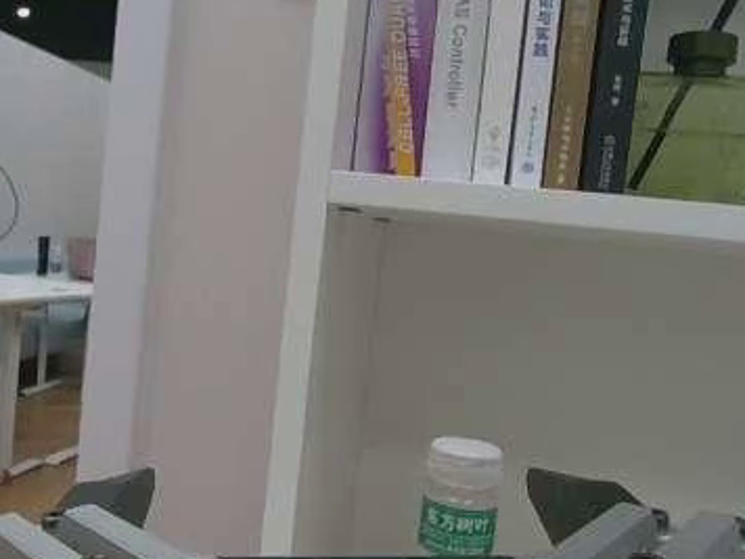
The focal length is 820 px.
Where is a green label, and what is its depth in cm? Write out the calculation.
Position in the image: (453, 530)
Opposite edges: (418, 524), (493, 536)
Apparent size = √((493 - 418)² + (536 - 524)²) = 76 px
Actual size ≈ 4.0 cm
Distance = focal length · actual size / apparent size = 820 · 4.0 / 76 = 43.2 cm
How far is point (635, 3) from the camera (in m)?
0.463
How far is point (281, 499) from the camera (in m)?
0.471
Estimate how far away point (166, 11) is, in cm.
73.0
